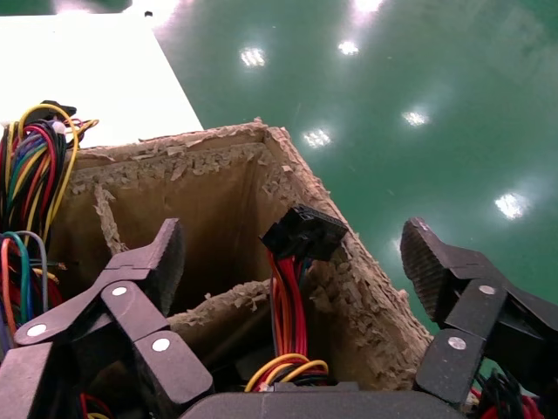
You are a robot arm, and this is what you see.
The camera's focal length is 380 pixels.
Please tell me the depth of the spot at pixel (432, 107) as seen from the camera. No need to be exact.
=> 2.2 m
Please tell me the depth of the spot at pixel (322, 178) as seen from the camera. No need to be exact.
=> 1.6 m
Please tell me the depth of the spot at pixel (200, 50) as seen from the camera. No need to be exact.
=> 2.0 m
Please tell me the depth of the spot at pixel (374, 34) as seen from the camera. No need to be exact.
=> 2.6 m
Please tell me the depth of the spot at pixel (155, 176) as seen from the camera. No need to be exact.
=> 0.2 m
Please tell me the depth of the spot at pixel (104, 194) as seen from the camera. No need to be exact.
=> 0.2 m
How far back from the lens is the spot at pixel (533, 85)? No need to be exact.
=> 2.6 m
